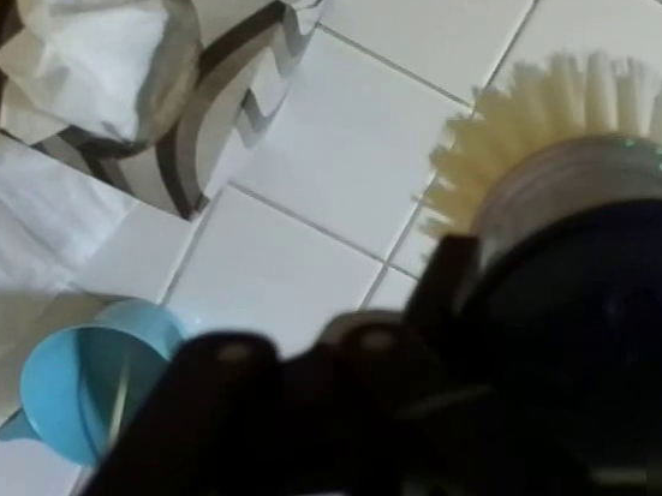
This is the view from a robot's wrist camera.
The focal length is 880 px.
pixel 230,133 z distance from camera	15.4 inches
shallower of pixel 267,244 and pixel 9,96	pixel 9,96
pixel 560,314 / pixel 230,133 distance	10.8 inches
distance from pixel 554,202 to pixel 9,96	11.2 inches
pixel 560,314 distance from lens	5.3 inches
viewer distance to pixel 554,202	5.9 inches
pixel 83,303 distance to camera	23.2 inches
